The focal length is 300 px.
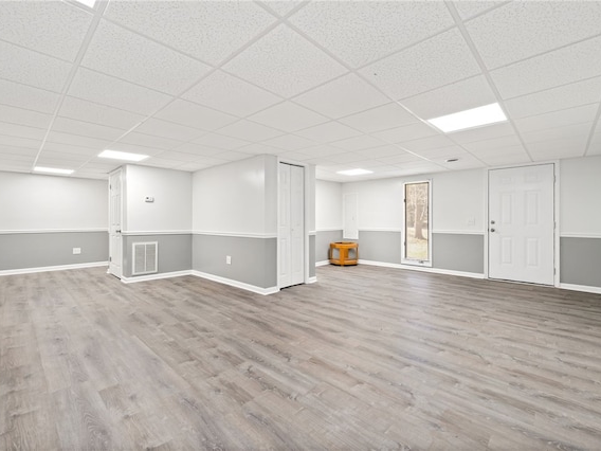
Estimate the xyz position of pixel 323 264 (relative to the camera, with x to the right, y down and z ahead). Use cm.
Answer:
(64, 107, 821)

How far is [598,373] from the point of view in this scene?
230cm

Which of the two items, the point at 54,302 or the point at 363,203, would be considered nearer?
the point at 54,302

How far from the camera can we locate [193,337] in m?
3.14

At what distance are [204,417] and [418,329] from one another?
93.6 inches

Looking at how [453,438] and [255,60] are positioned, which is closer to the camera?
[453,438]

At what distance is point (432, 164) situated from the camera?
226 inches

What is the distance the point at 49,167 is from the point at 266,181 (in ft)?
15.9

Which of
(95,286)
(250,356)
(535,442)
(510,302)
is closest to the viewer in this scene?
(535,442)

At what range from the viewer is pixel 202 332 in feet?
10.7

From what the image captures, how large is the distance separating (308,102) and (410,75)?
35.9 inches

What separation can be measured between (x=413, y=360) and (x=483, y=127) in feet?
8.96

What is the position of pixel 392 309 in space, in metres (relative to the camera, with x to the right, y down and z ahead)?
(1.26, 1.16, 4.04)

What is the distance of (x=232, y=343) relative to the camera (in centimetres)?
296

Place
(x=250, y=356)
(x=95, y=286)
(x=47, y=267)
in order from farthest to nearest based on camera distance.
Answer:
(x=47, y=267)
(x=95, y=286)
(x=250, y=356)

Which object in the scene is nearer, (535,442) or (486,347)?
(535,442)

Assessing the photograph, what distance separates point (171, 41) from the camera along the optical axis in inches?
72.7

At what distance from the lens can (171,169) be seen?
6.47 m

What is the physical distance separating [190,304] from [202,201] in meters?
2.75

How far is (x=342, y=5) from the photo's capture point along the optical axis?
1521 mm

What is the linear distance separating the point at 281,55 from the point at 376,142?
7.98 feet

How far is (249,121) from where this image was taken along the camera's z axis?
328cm

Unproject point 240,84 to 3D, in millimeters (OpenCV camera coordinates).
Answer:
(-479, -1137, 2396)
